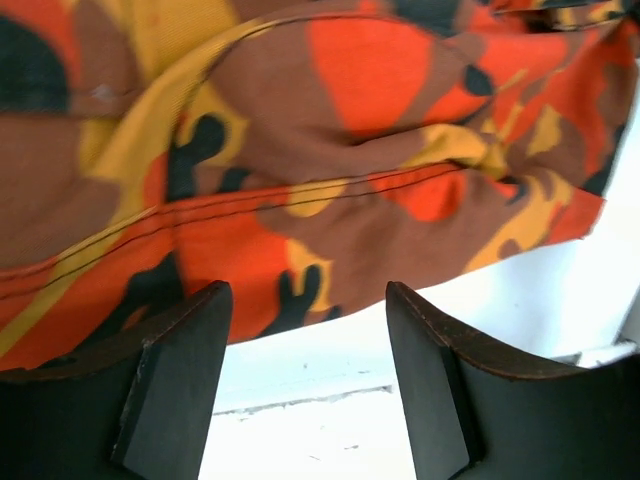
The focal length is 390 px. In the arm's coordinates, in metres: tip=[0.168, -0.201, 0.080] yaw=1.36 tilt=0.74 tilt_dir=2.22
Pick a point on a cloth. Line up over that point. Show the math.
Cloth: at (305, 154)
Going straight down, the gripper lands at: (267, 256)
Gap right in the image ≈ 0.020 m
Gap up in the image ≈ 0.045 m
Image right, in the arm's axes = (cos(yaw), sin(yaw)) = (cos(1.36), sin(1.36)) = (0.209, 0.978)
Image up, in the arm's axes = (-sin(yaw), cos(yaw)) = (-0.978, 0.209)
Move = gap right × image right + gap up × image up = 0.020 × (0.209, 0.978) + 0.045 × (-0.978, 0.209) = (-0.040, 0.029) m
Target = tip + move = (0.168, -0.201) + (-0.040, 0.029) = (0.128, -0.172) m
Distance to move = √((-0.040)² + 0.029²) = 0.049 m
Lined up before moving (within 0.02 m)? 0.049 ≥ 0.02, so no
